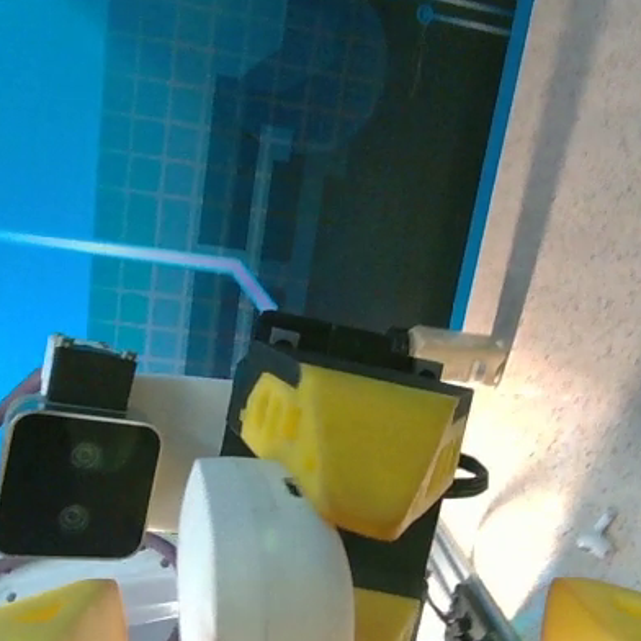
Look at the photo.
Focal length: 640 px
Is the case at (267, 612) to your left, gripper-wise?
Yes
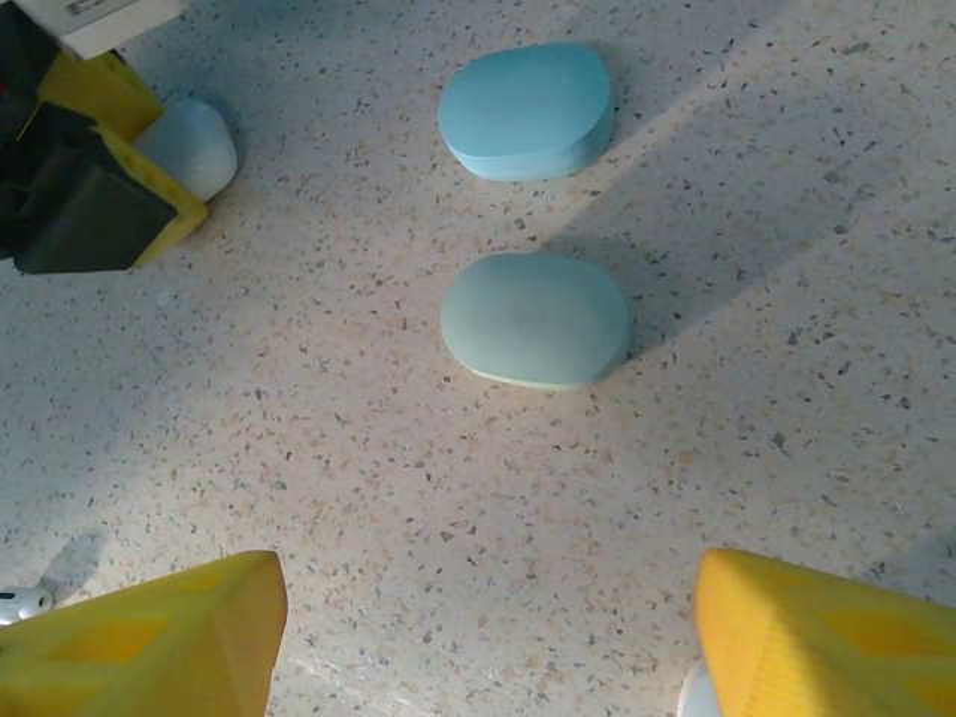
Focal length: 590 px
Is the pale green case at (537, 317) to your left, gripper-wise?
No
